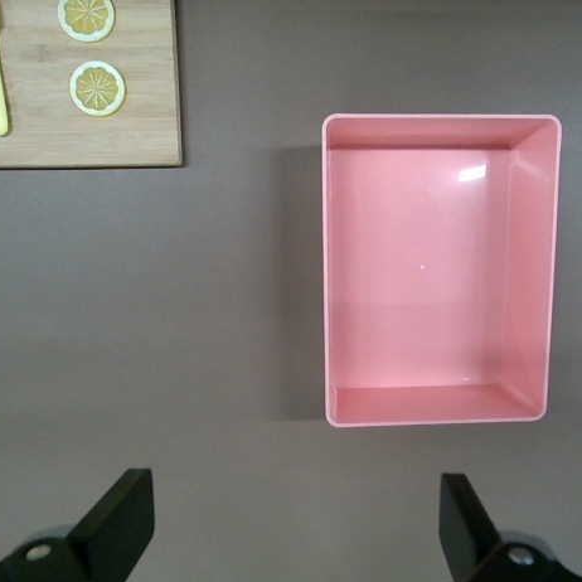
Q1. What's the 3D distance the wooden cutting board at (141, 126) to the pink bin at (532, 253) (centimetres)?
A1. 46.5cm

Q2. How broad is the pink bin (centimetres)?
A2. 25.2cm

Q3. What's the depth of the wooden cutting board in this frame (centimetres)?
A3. 55.4cm

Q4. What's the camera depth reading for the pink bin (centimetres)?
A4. 54.3cm

